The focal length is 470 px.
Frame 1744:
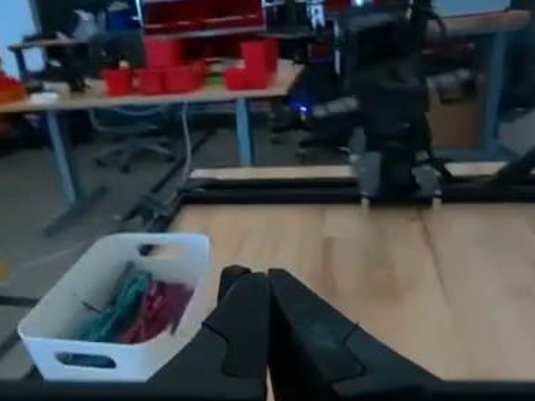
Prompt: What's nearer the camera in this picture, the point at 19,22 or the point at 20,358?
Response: the point at 20,358

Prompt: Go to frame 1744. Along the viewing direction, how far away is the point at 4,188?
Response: approx. 3.54 meters

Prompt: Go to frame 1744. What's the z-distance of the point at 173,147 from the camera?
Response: approx. 3.81 meters

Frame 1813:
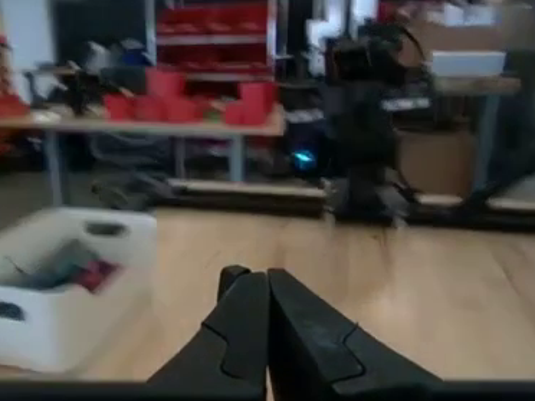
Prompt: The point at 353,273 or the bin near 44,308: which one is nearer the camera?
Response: the bin near 44,308

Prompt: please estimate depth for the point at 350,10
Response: approx. 2.16 meters

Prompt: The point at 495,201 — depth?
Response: approx. 0.80 meters

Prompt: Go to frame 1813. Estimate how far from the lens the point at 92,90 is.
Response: approx. 2.64 meters

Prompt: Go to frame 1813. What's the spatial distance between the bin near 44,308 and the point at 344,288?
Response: approx. 0.33 meters

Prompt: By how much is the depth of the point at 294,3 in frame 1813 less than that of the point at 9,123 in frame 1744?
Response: 0.55 meters

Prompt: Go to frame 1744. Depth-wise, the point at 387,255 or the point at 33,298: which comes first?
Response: the point at 387,255

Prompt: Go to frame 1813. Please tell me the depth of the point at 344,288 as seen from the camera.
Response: approx. 0.55 meters

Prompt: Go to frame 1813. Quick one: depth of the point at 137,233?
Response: approx. 0.53 meters

